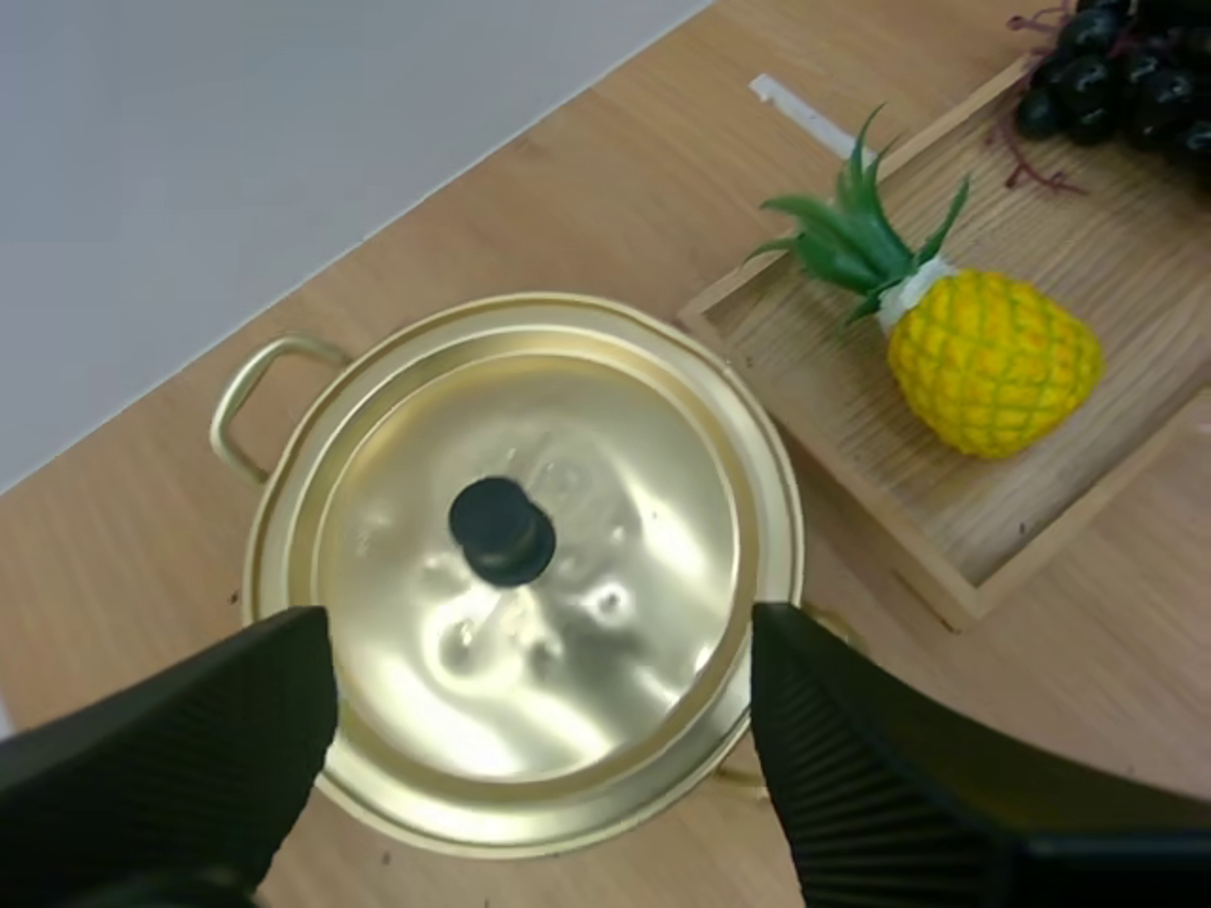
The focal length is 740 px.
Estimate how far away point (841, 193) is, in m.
0.270
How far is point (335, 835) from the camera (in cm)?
26.7
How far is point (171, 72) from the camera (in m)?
0.255
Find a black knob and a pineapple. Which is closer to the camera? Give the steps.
Black knob: at (502, 530), depth ≈ 19.6 cm
Pineapple: at (990, 360), depth ≈ 23.4 cm
Depths: 19.6 < 23.4
Answer: black knob
